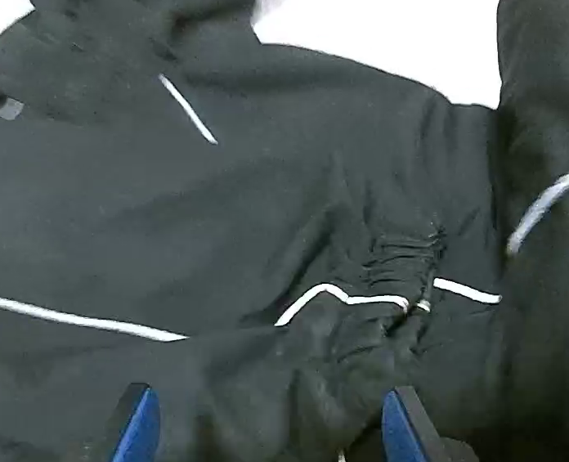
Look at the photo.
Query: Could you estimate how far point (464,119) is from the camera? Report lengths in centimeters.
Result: approx. 25.8 cm
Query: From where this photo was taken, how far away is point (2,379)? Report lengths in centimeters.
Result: approx. 19.8 cm
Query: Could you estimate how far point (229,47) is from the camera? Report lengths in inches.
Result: approx. 12.2 in
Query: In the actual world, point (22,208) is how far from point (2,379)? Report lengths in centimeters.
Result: approx. 10.5 cm
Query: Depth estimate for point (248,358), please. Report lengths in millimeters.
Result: approx. 199 mm
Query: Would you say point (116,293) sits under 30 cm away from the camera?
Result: yes
